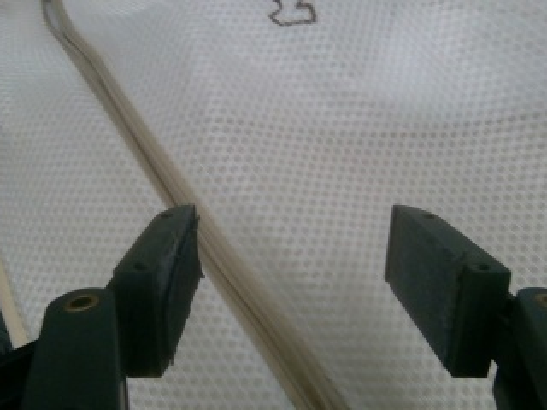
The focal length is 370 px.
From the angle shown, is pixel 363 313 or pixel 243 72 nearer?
pixel 363 313

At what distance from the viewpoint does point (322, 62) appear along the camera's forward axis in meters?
0.189

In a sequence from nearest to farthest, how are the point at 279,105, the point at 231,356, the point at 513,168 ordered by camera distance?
the point at 231,356 → the point at 513,168 → the point at 279,105

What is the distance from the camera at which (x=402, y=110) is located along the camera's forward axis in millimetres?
177

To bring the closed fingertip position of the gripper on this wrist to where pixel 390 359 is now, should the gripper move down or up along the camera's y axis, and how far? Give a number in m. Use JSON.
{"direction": "down", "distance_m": 0.047}

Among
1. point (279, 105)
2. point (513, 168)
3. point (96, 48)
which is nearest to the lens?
point (513, 168)

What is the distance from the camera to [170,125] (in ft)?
0.589

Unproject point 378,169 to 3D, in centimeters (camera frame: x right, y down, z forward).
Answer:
(4.7, -1.6, 17.0)

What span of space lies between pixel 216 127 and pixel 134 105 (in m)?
0.052

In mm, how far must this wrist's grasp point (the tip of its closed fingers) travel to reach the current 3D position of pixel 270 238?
41

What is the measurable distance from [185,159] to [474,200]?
0.126 meters

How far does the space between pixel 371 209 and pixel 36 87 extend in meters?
0.192

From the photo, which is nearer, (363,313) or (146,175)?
(363,313)

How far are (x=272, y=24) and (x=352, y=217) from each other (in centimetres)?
11.5

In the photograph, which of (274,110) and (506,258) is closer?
(506,258)

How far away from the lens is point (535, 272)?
13.3cm

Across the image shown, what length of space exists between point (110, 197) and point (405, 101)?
0.145 metres

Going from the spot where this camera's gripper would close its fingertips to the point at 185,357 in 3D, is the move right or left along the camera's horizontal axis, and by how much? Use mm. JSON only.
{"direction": "left", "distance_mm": 37}

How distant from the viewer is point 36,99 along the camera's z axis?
0.197 m

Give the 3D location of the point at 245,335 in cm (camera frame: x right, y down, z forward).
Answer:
(-1.1, 4.9, 13.8)

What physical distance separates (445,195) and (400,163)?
24mm

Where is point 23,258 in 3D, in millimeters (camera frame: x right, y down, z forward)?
(-113, 24, 161)

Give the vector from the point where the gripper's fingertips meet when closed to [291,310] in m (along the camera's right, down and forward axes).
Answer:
(0.002, 0.032, 0.030)

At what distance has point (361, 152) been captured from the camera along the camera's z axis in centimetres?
17.3

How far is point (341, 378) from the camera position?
0.436ft

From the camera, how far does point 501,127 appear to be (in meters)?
0.165

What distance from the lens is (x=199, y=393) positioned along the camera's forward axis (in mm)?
131
